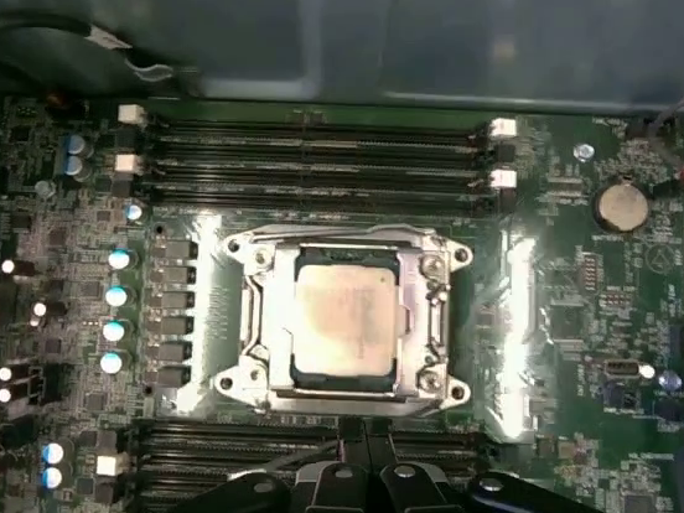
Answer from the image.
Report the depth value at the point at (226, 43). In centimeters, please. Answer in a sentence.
Relative to the camera, the point at (226, 43) sits at a depth of 17.2 centimeters.

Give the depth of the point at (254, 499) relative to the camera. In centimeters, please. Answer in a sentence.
The camera is separated from the point at (254, 499) by 9.6 centimeters.

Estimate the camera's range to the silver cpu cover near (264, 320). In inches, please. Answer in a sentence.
Looking through the camera, the silver cpu cover near (264, 320) is about 7.8 inches away.

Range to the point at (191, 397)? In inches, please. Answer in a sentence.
The point at (191, 397) sits 7.8 inches from the camera.

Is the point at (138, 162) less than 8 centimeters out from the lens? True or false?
false

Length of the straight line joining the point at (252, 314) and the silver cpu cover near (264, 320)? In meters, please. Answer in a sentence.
As the crow flies, the point at (252, 314) to the silver cpu cover near (264, 320) is 0.006 meters.

